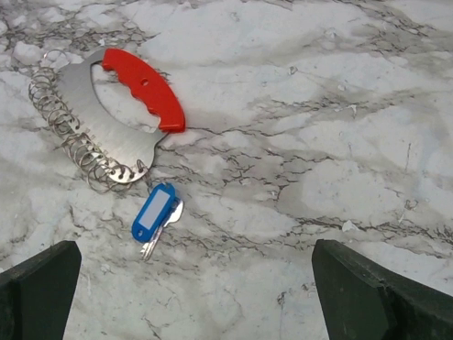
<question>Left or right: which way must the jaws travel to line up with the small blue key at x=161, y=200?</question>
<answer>Left</answer>
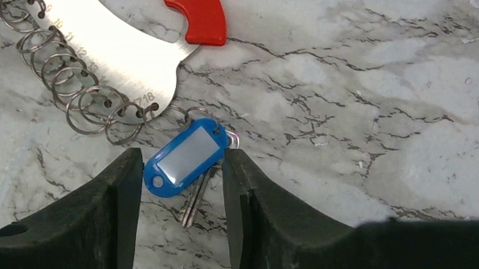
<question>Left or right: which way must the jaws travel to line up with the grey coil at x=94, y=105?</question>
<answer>Left</answer>
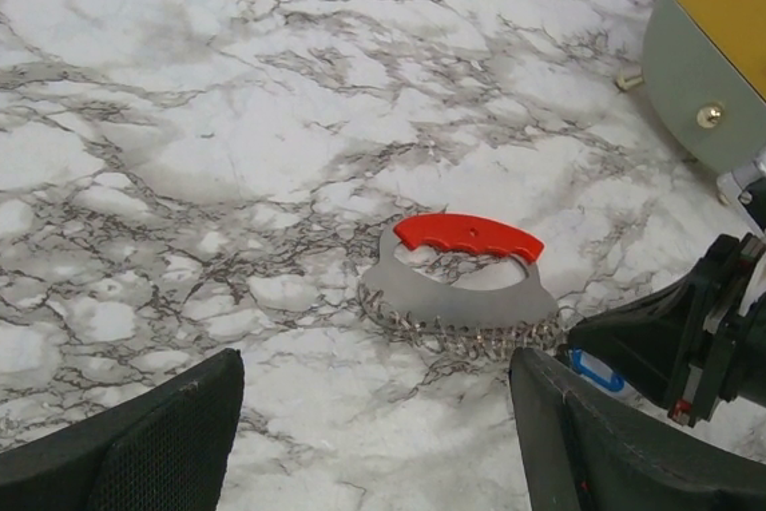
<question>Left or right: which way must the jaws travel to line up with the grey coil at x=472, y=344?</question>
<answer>Right</answer>
